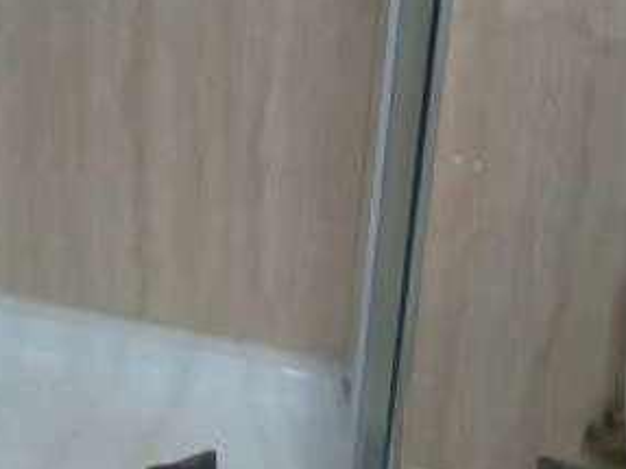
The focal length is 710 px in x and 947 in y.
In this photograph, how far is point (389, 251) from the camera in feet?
2.509

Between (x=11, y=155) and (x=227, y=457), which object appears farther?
(x=11, y=155)

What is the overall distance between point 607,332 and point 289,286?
53.3 centimetres

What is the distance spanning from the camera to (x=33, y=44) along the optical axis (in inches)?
46.56

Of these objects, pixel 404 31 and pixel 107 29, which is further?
pixel 107 29

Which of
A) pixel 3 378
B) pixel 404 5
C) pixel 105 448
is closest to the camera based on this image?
pixel 404 5

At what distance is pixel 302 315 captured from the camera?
1.214m

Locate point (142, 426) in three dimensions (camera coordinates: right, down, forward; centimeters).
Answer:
(-26.0, 22.1, 110.7)

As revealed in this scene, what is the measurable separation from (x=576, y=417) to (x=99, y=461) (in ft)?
2.536

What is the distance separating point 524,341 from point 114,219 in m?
0.709

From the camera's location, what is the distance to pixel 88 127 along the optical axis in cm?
119.9

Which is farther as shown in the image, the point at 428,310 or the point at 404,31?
the point at 428,310

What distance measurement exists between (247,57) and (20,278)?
1.646 feet

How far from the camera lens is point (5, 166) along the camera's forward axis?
1229 millimetres

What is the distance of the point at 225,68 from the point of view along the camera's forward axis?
1152mm

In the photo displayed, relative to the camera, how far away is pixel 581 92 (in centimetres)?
109.2

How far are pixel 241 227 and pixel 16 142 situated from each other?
15.46 inches

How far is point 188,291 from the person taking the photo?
4.047 ft

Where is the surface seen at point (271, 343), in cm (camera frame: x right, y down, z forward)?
(-7.0, 14.0, 123.1)

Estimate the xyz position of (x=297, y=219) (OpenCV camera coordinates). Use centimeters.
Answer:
(-2.4, -2.0, 118.4)

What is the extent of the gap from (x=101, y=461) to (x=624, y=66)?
0.898 m

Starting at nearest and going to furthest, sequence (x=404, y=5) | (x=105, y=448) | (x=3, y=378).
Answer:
(x=404, y=5), (x=105, y=448), (x=3, y=378)

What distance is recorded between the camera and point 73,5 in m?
1.162
